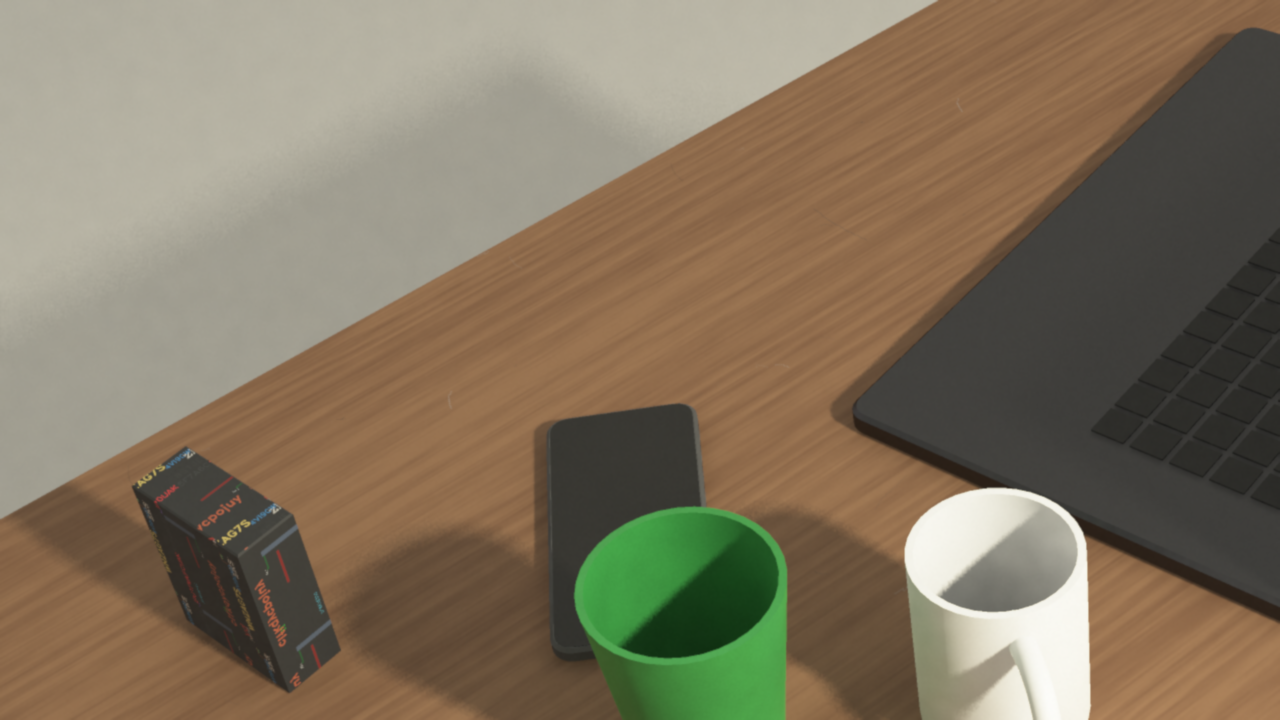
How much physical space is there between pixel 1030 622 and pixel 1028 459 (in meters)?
0.168

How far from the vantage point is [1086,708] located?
2.784 feet

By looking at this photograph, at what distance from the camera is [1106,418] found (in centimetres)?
95.8

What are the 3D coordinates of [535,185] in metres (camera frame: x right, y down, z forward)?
(-0.107, -0.178, 2.267)

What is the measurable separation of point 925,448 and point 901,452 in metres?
0.017

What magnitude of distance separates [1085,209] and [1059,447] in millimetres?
166

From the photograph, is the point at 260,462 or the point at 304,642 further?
the point at 260,462

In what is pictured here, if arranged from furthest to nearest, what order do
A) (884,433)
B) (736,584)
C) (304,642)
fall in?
(884,433)
(304,642)
(736,584)

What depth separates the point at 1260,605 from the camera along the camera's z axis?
87.6 cm

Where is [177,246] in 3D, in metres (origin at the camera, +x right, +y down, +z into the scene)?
(-0.475, -0.117, 2.279)

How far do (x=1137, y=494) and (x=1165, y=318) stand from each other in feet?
0.372

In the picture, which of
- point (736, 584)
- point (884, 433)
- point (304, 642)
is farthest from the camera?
point (884, 433)

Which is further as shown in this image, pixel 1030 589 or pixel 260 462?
pixel 260 462

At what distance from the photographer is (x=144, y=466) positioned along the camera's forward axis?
104.9 centimetres

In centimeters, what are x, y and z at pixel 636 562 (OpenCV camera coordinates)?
(-0.1, 7.6, 83.3)

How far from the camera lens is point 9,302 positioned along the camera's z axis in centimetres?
224.9

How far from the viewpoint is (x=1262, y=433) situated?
939 mm

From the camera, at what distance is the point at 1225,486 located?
91.9cm

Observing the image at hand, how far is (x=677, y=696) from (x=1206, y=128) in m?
0.479

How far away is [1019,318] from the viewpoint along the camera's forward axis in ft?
3.339

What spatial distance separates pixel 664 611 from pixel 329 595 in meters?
0.185

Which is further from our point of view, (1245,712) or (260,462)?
(260,462)

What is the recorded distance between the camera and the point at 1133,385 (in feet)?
3.187
